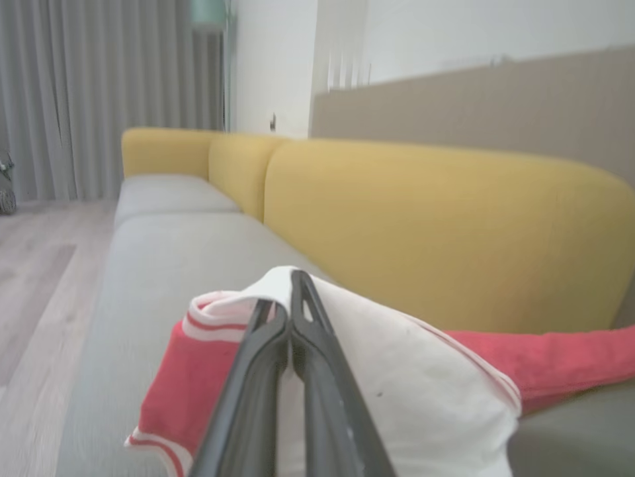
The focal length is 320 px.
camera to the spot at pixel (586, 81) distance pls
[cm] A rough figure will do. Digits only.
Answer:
68
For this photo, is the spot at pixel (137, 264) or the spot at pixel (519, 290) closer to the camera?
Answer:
spot at pixel (519, 290)
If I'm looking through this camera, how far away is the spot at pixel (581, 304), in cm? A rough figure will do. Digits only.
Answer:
51
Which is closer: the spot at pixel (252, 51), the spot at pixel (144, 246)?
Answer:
spot at pixel (144, 246)
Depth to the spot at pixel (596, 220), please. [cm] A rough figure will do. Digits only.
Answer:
48
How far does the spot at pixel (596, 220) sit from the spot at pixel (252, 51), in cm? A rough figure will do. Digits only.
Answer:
247
